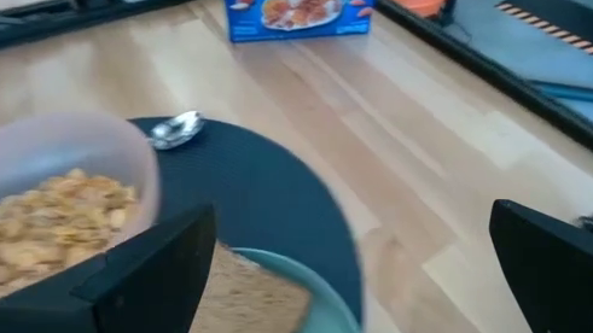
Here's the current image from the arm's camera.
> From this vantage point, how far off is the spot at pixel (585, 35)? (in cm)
Approximately 208.8 cm.
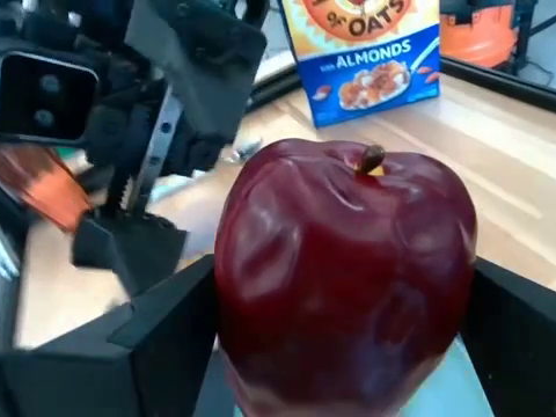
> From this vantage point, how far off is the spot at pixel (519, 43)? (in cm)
Approximately 196.1 cm.
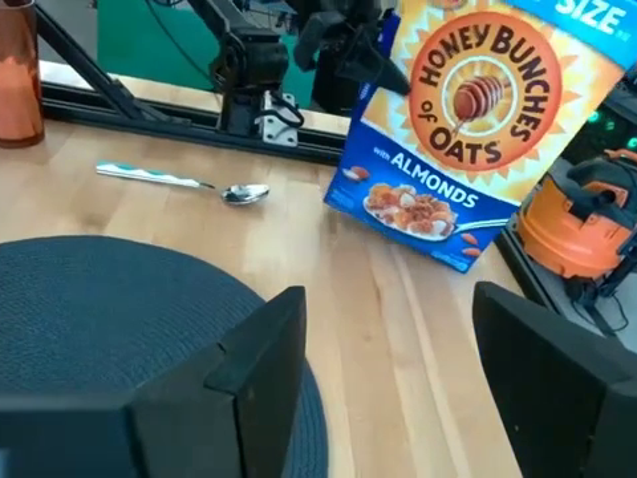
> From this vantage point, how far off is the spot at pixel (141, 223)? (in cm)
Approximately 46.9 cm.
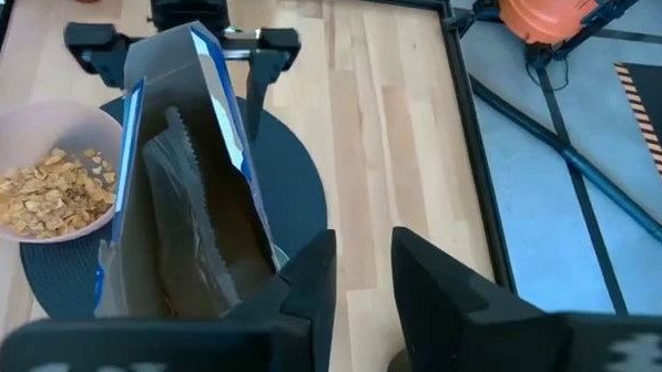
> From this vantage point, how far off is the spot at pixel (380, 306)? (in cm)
Approximately 50.2 cm.
